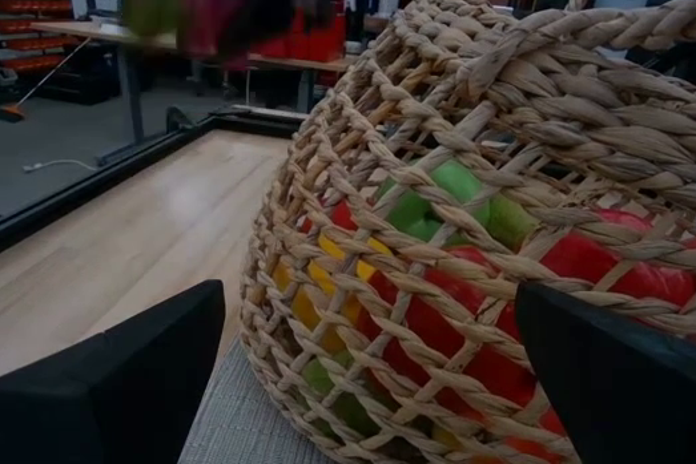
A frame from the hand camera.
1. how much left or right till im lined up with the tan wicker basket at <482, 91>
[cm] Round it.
Right by 3 centimetres.
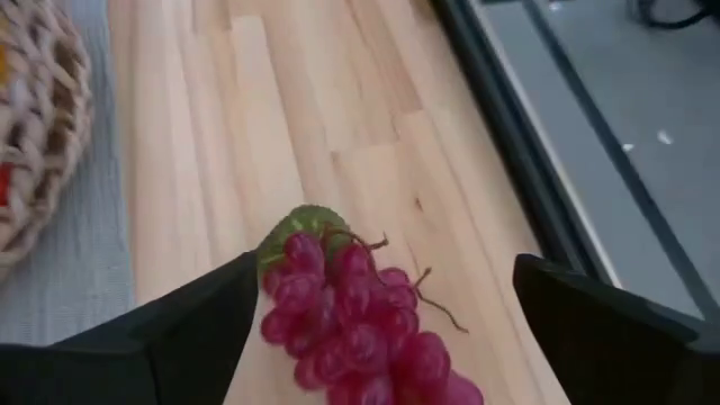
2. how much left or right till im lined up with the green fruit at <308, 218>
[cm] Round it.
Left by 4 centimetres.
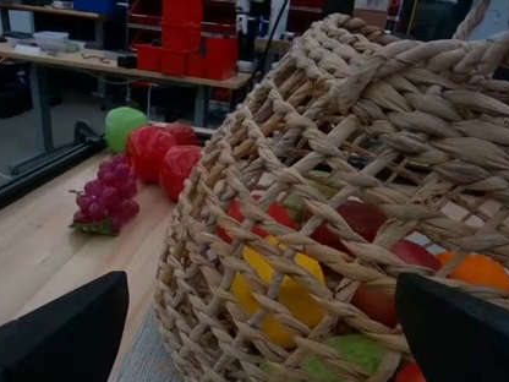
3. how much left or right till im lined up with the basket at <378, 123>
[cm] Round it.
Right by 4 centimetres.
